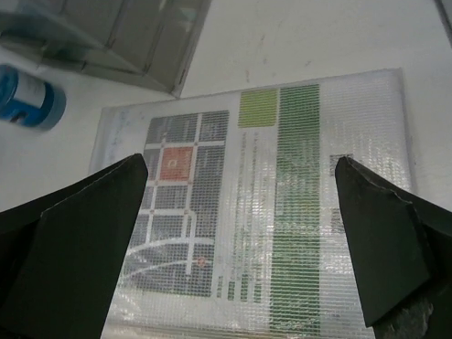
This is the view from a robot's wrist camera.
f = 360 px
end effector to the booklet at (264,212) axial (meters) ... 0.059
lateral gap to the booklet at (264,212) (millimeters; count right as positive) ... 14
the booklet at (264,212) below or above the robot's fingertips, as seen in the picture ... below
